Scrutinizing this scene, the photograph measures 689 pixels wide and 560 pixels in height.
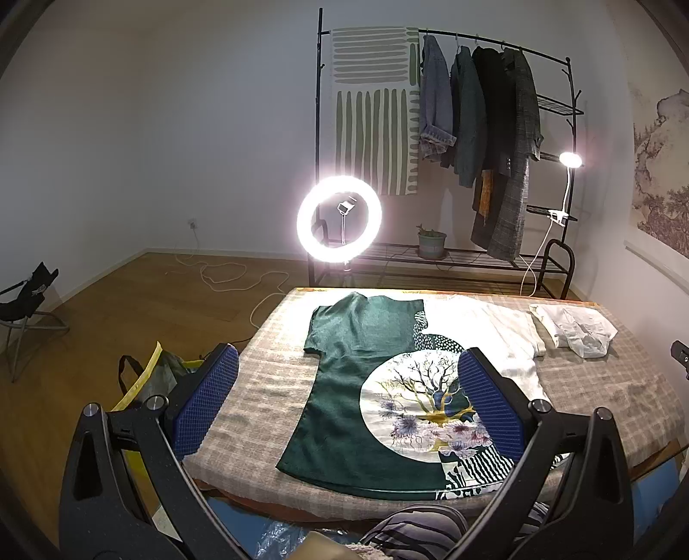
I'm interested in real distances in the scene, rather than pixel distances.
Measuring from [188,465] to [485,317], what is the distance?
74.3 cm

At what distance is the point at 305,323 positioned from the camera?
2.143 feet

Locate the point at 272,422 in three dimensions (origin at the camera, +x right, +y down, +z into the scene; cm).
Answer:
(-12.2, 24.8, 38.1)

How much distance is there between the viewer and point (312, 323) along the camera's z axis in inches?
24.83

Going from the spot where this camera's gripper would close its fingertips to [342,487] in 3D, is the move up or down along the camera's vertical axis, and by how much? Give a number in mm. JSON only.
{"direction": "down", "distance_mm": 252}

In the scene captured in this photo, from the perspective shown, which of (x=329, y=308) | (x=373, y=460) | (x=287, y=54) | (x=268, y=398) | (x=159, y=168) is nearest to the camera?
(x=373, y=460)

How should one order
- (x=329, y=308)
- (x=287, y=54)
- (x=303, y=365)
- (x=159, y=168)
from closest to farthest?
(x=303, y=365)
(x=329, y=308)
(x=287, y=54)
(x=159, y=168)

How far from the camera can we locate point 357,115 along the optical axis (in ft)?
3.469

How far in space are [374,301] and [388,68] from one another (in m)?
1.037

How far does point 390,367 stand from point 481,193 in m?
1.013

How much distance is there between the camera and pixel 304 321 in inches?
26.07

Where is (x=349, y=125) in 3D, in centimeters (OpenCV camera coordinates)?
(1.6, -68.8, 108.3)

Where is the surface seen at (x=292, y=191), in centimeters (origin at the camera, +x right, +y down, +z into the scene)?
(-34.8, -54.6, 166.0)

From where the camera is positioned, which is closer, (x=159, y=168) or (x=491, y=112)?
(x=491, y=112)

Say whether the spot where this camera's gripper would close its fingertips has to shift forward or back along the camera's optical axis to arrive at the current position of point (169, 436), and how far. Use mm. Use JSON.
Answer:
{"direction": "back", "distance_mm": 76}

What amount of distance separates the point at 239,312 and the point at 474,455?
47.05 inches

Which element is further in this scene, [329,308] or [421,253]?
[421,253]

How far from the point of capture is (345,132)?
110.1 centimetres

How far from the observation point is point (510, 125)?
0.816 m

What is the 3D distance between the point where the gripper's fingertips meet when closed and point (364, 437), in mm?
307

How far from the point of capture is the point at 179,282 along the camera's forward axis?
1.534 metres

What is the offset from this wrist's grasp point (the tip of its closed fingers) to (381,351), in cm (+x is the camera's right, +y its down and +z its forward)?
(7.6, 12.7, 40.5)

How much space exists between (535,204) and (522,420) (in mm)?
1885

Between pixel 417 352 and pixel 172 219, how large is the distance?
2215 mm

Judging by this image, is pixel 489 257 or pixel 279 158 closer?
pixel 489 257

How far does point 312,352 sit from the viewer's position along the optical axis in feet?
1.796

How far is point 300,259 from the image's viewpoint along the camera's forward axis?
1860mm
